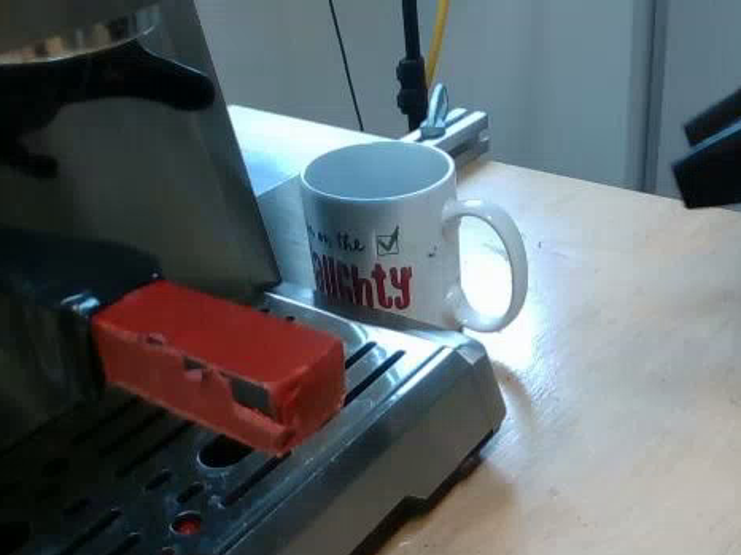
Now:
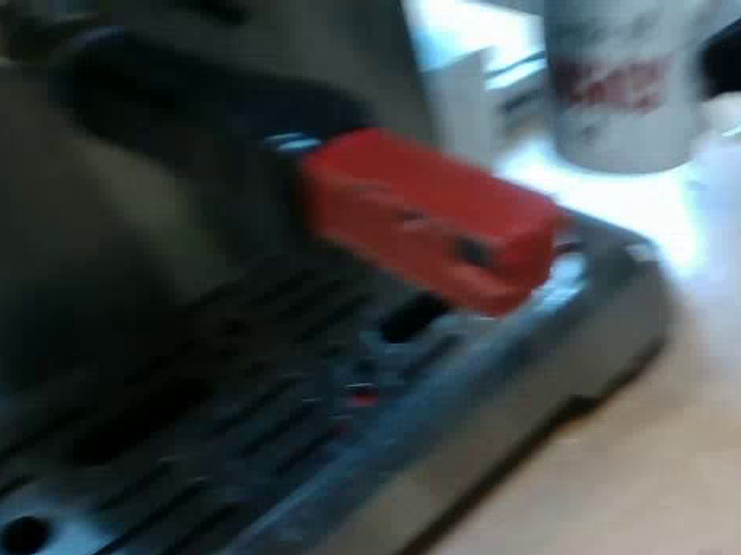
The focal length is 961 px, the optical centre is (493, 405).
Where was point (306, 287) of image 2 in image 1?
[127, 418]
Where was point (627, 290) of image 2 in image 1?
[446, 394]
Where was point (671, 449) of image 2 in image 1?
[502, 541]
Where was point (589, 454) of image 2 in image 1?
[424, 554]
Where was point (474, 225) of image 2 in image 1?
[250, 371]
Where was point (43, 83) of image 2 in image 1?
out of view
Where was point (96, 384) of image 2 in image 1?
out of view
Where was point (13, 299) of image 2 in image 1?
out of view
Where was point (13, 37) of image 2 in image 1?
out of view
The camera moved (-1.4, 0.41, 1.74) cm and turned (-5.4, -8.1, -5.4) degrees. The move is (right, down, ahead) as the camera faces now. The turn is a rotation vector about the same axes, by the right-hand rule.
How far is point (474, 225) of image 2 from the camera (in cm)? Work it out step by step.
In image 1: (250, 371)
Lens distortion: small
Without the rotation = (250, 371) rotated by (5.4, 8.1, 5.4) degrees = (397, 266)
Disparity in x = 397 - 474 = -77 px
Pixels from centre = 397 - 493 = -96 px
Depth = (focal length · move right - pixels from centre · move ahead) / disparity = (961 · (-1.4) - (-96) · 1.74) / (-77) = (-1345.4 - (-167.04)) / (-77) = -1178.36 / (-77) = 15.3 cm
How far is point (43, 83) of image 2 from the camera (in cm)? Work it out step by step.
In image 1: out of view, so can't triangulate
Estimated depth ≈ 21.8 cm
